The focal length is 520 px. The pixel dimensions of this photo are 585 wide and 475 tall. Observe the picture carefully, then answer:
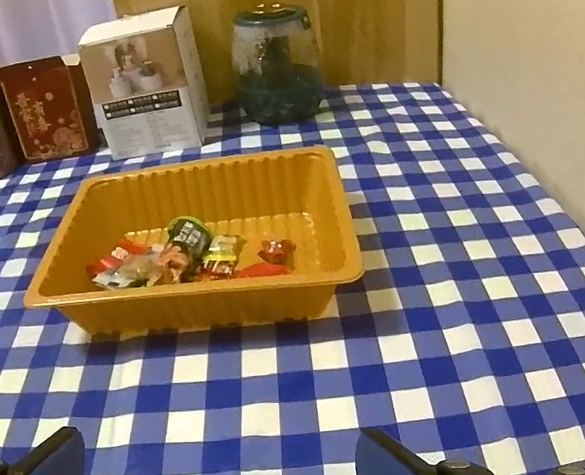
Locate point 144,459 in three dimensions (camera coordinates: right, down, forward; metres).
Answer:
(-0.100, 0.153, 0.331)

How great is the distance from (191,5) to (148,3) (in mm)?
64

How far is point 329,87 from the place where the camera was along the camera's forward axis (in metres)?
0.849

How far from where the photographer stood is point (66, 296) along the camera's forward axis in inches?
15.21

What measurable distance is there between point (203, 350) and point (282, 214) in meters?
0.197

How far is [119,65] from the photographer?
25.23 inches

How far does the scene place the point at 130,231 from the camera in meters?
0.564

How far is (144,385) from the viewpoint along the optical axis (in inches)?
15.33

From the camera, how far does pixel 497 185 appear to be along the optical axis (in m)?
0.587

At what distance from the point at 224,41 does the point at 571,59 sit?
50.5 centimetres

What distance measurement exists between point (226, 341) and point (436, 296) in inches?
7.28

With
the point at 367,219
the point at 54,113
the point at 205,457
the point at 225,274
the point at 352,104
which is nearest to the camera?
the point at 205,457

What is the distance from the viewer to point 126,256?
1.588 ft

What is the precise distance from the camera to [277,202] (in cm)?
55.6

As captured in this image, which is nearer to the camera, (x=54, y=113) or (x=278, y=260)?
(x=278, y=260)

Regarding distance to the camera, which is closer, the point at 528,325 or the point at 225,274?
the point at 528,325

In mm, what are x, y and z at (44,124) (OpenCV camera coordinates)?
(-356, -176, 705)

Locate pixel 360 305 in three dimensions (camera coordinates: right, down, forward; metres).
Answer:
(0.058, 0.056, 0.444)

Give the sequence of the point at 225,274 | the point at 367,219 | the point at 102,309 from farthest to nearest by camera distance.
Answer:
the point at 367,219 → the point at 225,274 → the point at 102,309

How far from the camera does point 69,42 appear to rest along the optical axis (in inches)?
59.40

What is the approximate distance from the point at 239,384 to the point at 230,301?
0.216 ft

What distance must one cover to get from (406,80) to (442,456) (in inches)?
26.76

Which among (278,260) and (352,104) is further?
(352,104)
